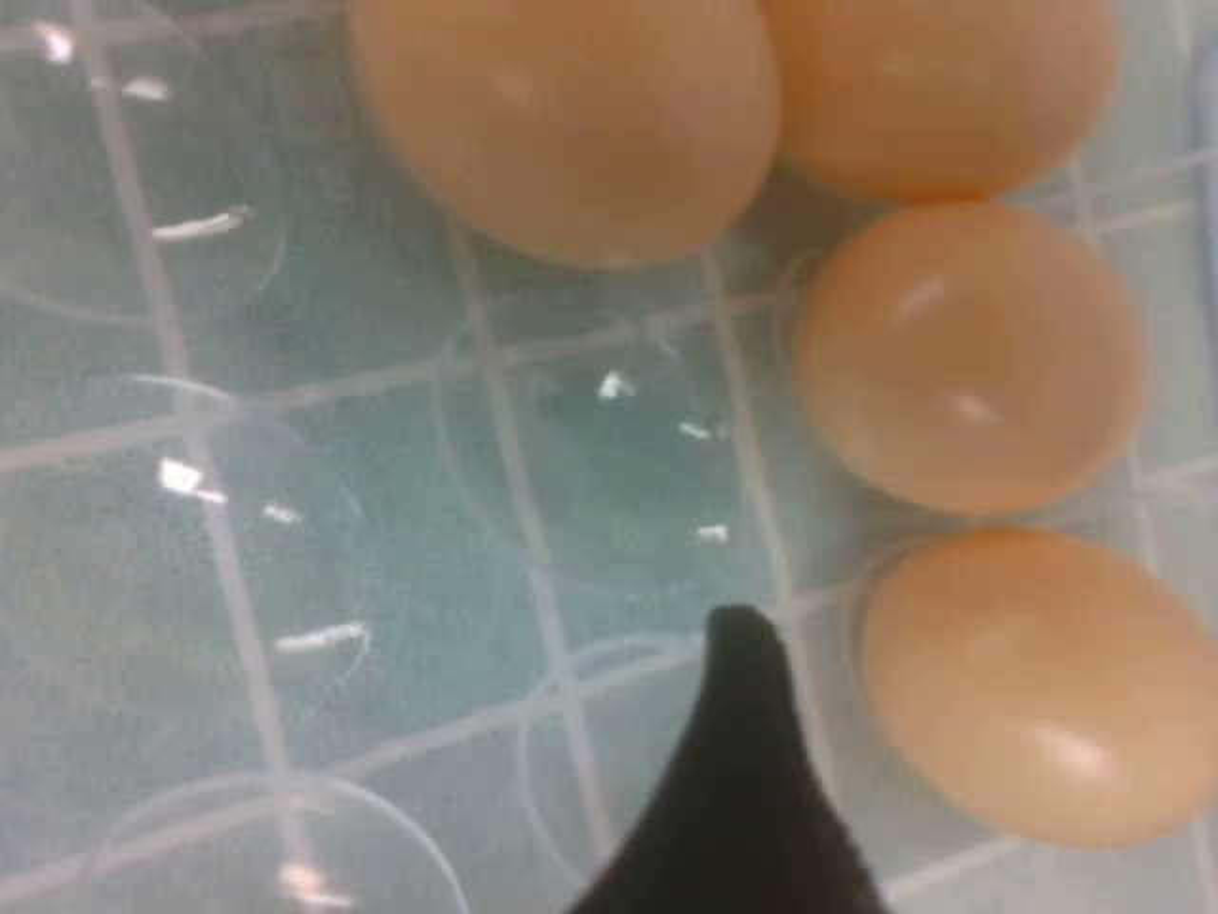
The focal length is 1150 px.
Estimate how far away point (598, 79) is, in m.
0.127
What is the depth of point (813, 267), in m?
0.186
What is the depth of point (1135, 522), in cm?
21.9
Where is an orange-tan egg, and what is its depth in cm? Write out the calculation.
Position in the image: (1041, 680)
Endpoints: (1039, 532), (1039, 838)
Size in the image = 838 - 532 = 306 px
True size: about 4.4 cm
Distance = focal length * true size / size in the image = 1150 * 4.4 / 306 = 16.5 cm
